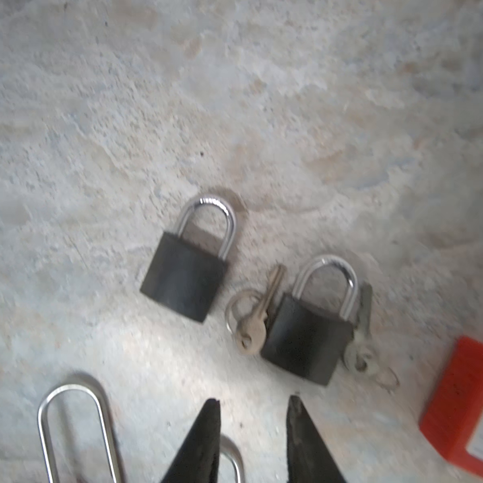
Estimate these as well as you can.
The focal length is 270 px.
Which way in the image should the black padlock at (x=309, y=334) be dragged so it ends up nearer the bare shackle at (x=74, y=427), left or right?
left

If this photo were flipped left to right, would the black padlock at (x=309, y=334) appear to the right or left of the bare shackle at (x=74, y=427)?
left

If a scanner read this picture from top to bottom, which of the black padlock at (x=309, y=334) or the bare shackle at (x=74, y=427) would get scanned last?
the bare shackle

